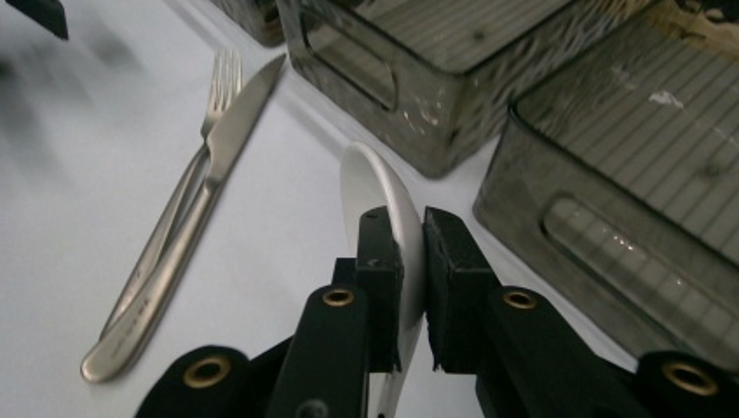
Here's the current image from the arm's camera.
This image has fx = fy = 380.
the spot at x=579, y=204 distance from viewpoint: 142 millimeters
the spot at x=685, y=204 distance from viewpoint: 208 millimeters
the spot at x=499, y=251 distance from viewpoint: 196 millimeters
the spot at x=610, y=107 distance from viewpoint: 248 millimeters
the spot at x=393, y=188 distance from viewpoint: 98 millimeters
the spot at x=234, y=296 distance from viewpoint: 191 millimeters
